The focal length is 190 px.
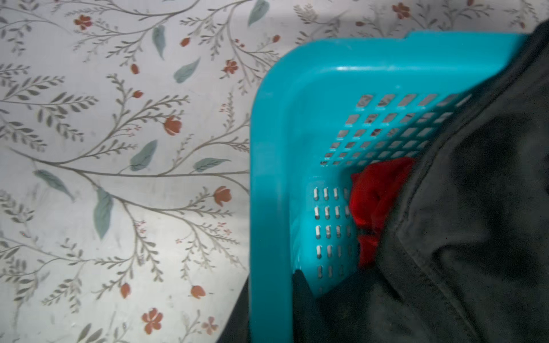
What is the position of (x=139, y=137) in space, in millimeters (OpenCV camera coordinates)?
(-119, -29, 169)

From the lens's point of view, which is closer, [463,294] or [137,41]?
[463,294]

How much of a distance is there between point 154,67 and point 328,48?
170 mm

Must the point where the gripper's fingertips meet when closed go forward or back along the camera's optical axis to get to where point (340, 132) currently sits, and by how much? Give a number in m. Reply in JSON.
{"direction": "forward", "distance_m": 0.026}

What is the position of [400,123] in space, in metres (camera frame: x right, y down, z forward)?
(0.074, -0.027, 0.114)

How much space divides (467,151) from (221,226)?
171mm

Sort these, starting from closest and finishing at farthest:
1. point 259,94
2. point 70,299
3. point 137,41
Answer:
point 259,94
point 70,299
point 137,41

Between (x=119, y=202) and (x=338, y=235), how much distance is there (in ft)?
0.61

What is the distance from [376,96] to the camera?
0.308 ft

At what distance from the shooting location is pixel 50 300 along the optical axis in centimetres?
14.9

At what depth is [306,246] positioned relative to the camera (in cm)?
15.5

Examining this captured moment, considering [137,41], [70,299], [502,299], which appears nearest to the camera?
[502,299]

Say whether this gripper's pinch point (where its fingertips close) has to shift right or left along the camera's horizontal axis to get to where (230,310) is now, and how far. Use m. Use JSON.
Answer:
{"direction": "left", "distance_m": 0.035}

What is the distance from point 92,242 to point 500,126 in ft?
0.92

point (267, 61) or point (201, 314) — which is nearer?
point (201, 314)

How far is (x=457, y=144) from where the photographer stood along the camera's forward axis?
0.11m

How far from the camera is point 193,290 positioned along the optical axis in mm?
156

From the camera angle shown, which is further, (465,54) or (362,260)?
(362,260)

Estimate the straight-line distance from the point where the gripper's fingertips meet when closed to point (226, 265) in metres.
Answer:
0.08

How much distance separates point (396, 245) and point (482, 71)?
91 mm

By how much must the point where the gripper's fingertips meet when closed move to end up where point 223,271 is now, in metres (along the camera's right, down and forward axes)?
(-0.041, 0.027, 0.065)

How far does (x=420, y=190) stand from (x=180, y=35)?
0.757 feet

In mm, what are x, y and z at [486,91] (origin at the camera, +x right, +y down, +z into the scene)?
(100, -35, 91)

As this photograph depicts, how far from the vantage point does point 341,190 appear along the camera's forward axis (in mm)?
166

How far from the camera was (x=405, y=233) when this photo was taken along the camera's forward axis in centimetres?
11.6

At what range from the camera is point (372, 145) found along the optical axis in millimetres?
135

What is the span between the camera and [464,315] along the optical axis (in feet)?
0.34
